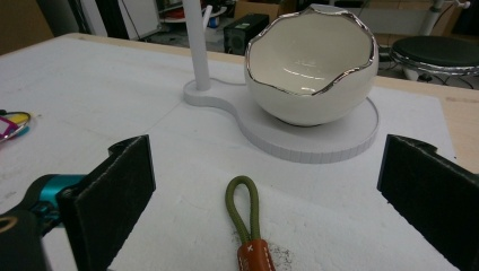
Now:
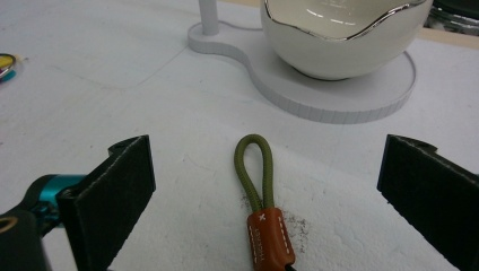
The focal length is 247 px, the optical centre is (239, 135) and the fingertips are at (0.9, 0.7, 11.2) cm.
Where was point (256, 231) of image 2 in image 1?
[245, 261]
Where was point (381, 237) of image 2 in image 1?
[356, 262]
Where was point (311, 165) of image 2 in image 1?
[292, 201]
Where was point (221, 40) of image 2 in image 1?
[213, 94]
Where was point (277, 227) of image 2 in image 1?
[263, 256]
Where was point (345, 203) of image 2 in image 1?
[323, 234]
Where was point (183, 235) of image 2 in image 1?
[180, 269]
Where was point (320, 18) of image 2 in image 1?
[294, 75]
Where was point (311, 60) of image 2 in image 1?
[287, 111]
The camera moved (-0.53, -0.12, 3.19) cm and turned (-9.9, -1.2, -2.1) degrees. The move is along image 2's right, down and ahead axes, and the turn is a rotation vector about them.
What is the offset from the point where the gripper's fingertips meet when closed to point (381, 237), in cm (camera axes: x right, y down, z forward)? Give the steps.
Same point in image 1: (356, 262)
Lens distortion: small
Without the rotation = (356, 262) rotated by (9.9, 1.2, 2.1) degrees = (350, 217)
Disparity in x = 350 - 381 = -31 px
Pixels from centre = 350 - 239 = 111 px
Depth = (focal length · move right - pixels from centre · move ahead) / disparity = (247 · (-0.53) - 111 · 3.19) / (-31) = (-130.91 - 354.09) / (-31) = -485 / (-31) = 15.6 cm
Right of the camera ≈ 9.1 cm
Down from the camera ≈ 6.6 cm
Offset = (right, down, depth) - fingertips = (9.1, 6.6, 15.6) - (0.9, 0.7, 11.2) = (8.2, 5.9, 4.4) cm
Would closing now pinch that exact spot? no
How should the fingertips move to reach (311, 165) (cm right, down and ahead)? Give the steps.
Same point in image 1: (292, 201)
Lens distortion: small
Without the rotation = (292, 201) rotated by (9.9, 1.2, 2.1) degrees = (294, 159)
Disparity in x = 294 - 311 = -17 px
Pixels from centre = 294 - 239 = 55 px
Depth = (focal length · move right - pixels from centre · move ahead) / disparity = (247 · (-0.53) - 55 · 3.19) / (-17) = (-130.91 - 175.45) / (-17) = -306.36 / (-17) = 18.0 cm
Right of the camera = (x - centre x) · depth / focal length = (311 - 239) · 18.0 / 247 = 5.2 cm
Down from the camera = (y - centre y) · depth / focal length = (165 - 135) · 18.0 / 247 = 2.2 cm
Offset = (right, down, depth) - fingertips = (5.2, 2.2, 18.0) - (0.9, 0.7, 11.2) = (4.3, 1.5, 6.8) cm
Would closing now pinch that exact spot? no
